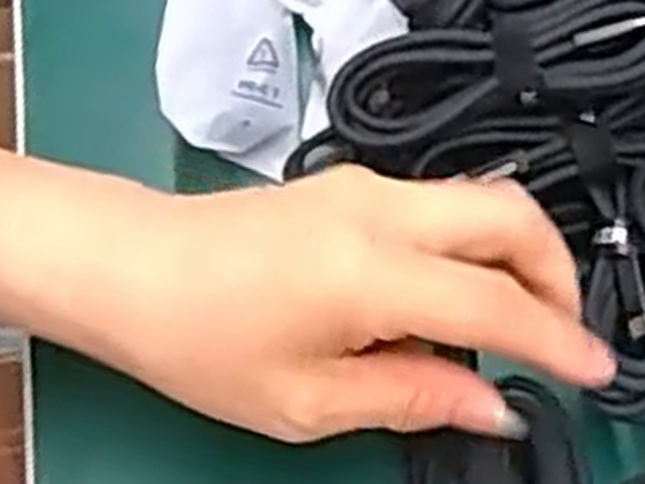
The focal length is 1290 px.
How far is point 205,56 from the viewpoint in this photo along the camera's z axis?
434mm

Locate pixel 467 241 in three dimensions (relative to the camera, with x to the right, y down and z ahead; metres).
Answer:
(0.037, 0.000, 0.327)

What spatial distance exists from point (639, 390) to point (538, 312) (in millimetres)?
44

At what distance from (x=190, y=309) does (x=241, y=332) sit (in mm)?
15

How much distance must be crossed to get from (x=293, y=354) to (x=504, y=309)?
0.054 meters

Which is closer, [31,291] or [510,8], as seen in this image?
[31,291]

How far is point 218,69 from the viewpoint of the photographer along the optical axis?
1.417ft

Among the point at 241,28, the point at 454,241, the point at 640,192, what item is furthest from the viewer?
the point at 241,28

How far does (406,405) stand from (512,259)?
4.7 centimetres

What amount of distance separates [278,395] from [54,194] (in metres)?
0.092

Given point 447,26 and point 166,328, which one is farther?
point 447,26

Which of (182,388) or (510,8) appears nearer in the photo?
(182,388)

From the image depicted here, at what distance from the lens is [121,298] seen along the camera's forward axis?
13.27 inches

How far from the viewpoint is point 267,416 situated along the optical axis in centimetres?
32.9

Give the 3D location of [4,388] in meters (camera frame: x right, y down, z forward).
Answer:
(-0.209, 0.097, 0.875)

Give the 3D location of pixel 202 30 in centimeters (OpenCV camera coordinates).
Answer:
(-4.0, -7.2, 43.8)

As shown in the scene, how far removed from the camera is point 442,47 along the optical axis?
388 millimetres

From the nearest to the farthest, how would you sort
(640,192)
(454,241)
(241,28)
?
(454,241) → (640,192) → (241,28)

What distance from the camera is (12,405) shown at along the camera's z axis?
2.877 ft

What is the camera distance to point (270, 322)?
0.318 meters

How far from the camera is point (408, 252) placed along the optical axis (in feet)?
1.052

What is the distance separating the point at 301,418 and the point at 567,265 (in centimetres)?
8.3

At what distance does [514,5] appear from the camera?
39.0cm
